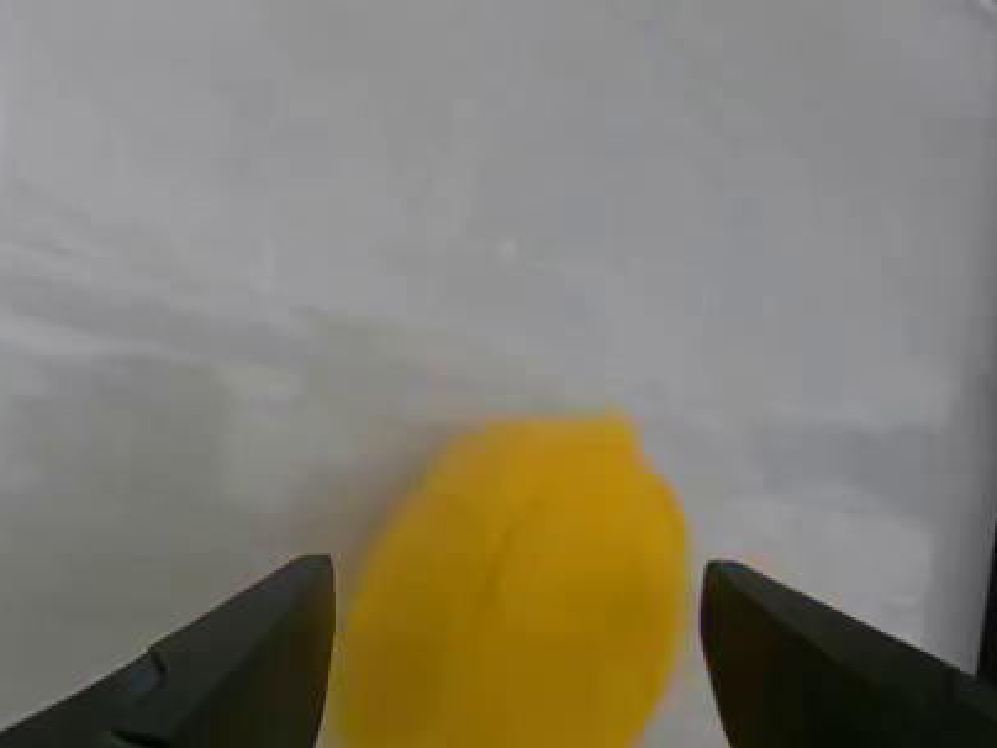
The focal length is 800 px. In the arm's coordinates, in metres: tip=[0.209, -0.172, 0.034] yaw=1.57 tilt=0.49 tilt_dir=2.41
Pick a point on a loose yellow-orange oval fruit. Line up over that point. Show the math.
Loose yellow-orange oval fruit: at (519, 628)
Where the gripper would land: (505, 576)
Offset right in the picture ~ 0.002 m
Offset up in the picture ~ -0.008 m
Picture right, in the arm's axes = (cos(yaw), sin(yaw)) = (cos(1.57), sin(1.57)) = (0.001, 1.000)
Picture up, in the arm's axes = (-sin(yaw), cos(yaw)) = (-1.000, 0.001)
Move = offset right * picture right + offset up * picture up = 0.002 * (0.001, 1.000) + (-0.008) * (-1.000, 0.001) = (0.008, 0.002) m
New position = tip + move = (0.209, -0.172) + (0.008, 0.002) = (0.217, -0.170) m
Length of the move = sqrt(0.008**2 + 0.002**2) = 0.008 m
Lined up before moving (within 0.02 m)? 0.008 < 0.02, so yes
